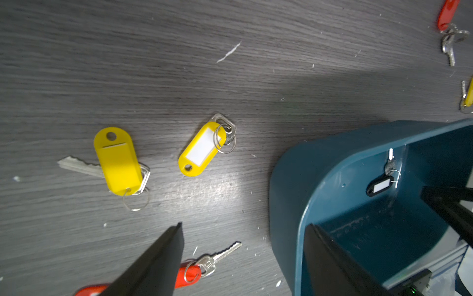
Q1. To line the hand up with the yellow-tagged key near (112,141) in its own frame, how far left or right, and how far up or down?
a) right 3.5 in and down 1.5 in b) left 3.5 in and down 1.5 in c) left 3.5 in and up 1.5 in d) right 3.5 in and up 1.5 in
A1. c

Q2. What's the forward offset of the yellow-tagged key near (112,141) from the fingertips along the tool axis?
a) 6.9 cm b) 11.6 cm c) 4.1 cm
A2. c

